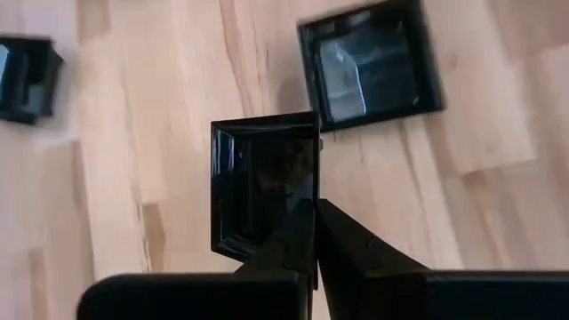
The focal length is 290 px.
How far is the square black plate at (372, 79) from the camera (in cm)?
14.4
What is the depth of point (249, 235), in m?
0.139
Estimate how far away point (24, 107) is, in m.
0.207
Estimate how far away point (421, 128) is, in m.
0.148
